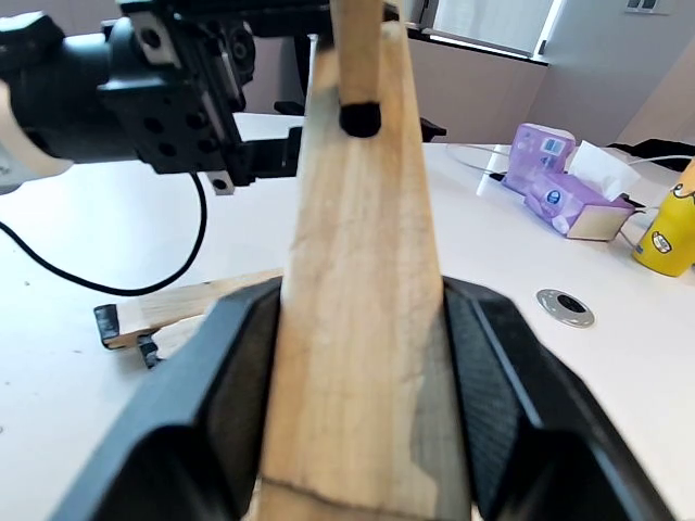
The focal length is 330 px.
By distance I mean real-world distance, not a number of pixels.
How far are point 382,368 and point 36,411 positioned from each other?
0.754 ft

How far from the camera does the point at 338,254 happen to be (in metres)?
0.091

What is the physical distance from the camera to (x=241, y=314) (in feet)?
0.223

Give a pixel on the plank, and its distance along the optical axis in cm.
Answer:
[358, 282], 8.8 cm

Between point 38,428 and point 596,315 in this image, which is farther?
point 596,315

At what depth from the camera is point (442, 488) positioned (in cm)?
6.9

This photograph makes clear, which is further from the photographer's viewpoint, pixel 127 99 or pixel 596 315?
pixel 596 315

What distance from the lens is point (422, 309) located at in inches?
3.36

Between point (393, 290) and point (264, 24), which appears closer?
point (393, 290)

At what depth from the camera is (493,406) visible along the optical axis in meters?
0.061

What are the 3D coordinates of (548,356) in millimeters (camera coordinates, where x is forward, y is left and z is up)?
(61, -36, -15)

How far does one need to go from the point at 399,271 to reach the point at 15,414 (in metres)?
0.244

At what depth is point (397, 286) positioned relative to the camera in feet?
0.289

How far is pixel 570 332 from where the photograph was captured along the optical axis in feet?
1.080

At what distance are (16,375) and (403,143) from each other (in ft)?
0.891

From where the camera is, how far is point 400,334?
0.273ft

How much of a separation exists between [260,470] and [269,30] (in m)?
0.146

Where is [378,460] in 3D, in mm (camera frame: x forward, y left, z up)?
(72, -6, -40)
